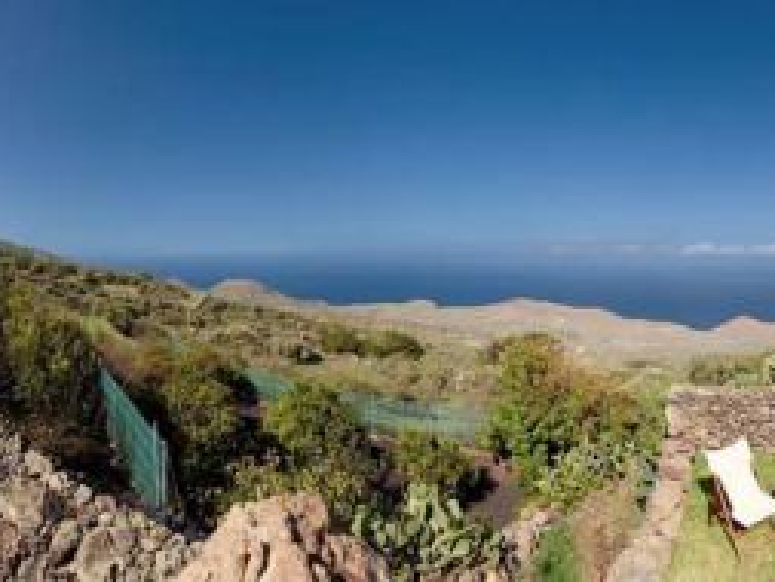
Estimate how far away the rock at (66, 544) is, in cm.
767.2
